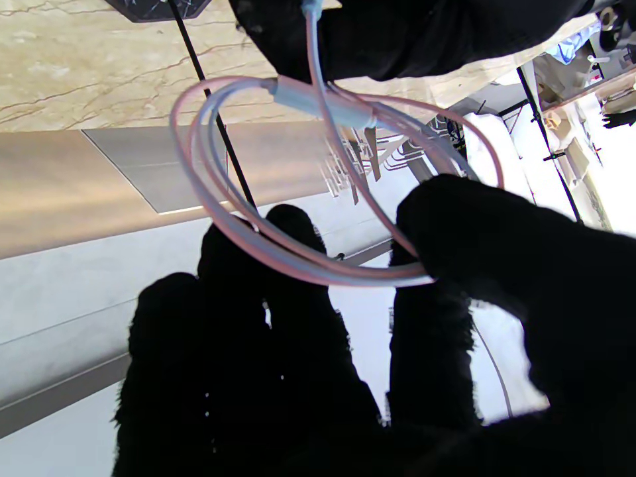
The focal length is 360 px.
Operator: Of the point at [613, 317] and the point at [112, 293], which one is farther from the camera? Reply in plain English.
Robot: It would be the point at [112, 293].
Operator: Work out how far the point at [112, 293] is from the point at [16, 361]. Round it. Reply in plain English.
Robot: ~11cm
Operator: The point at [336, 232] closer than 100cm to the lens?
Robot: yep
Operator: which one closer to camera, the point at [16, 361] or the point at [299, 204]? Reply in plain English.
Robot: The point at [16, 361], it seems.
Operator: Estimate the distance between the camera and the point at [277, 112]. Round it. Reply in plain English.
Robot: I'd say 60cm.
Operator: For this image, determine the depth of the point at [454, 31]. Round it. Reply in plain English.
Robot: About 13cm.
